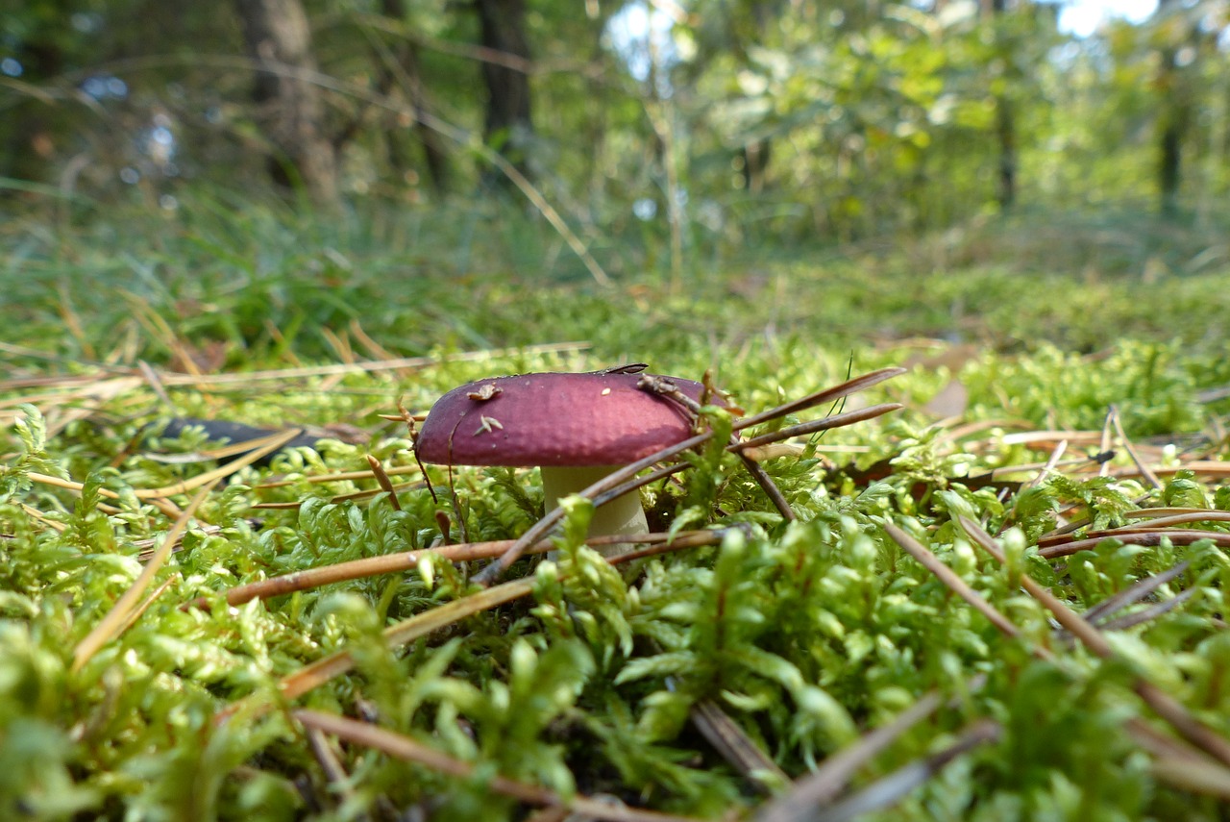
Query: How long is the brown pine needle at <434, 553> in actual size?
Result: 9.1 cm
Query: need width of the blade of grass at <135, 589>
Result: 0.2 cm
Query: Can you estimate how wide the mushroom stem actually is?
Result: 1.4 cm
